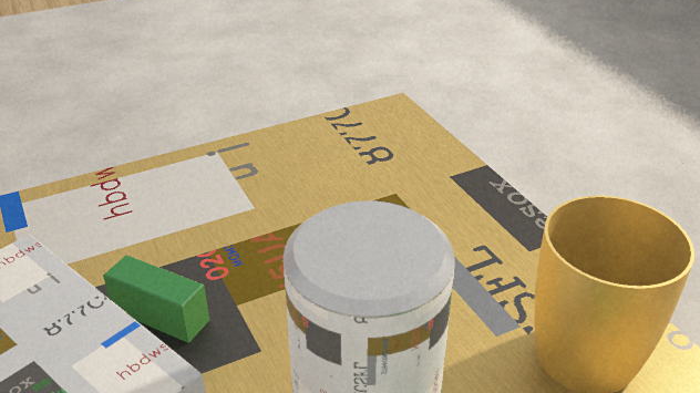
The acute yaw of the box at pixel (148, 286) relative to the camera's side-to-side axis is 27 deg.
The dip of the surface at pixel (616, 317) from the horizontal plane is 89 deg.
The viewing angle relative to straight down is 53 deg.
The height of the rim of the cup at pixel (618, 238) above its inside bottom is 7.7 centimetres.
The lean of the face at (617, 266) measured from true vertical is 5 deg.
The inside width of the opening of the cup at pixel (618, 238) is 6.5 centimetres.
